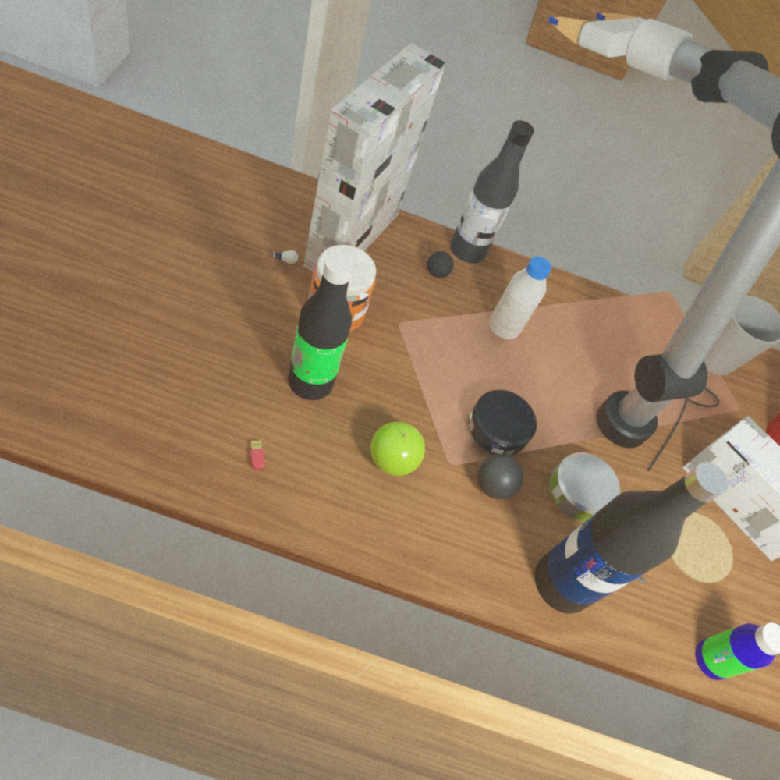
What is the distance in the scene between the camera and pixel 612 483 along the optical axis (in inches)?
35.74

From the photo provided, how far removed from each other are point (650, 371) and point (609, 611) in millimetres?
295

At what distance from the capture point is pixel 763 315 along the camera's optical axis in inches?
41.70

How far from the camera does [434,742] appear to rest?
0.540 meters

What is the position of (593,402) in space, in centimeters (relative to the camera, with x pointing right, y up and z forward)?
(28.9, -1.8, 101.3)

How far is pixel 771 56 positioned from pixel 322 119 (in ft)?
8.211

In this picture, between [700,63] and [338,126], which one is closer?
[338,126]

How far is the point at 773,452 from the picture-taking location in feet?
3.002

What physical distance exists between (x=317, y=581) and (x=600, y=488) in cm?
101.8

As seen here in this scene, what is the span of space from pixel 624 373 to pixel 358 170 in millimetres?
496

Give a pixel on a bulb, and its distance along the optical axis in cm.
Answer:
(287, 257), 101.0 cm

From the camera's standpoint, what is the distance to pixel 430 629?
174.9 cm

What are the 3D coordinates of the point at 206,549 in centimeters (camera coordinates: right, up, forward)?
(-44.5, -38.6, 173.0)

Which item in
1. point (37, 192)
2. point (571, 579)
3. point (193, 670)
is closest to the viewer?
point (193, 670)

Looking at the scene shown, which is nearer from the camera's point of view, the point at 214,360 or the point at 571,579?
the point at 571,579

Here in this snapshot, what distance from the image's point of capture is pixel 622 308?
1126mm

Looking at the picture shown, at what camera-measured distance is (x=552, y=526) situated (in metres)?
0.897

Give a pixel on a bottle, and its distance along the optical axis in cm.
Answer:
(520,299), 96.7 cm

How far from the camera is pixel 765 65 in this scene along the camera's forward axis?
33.84 inches
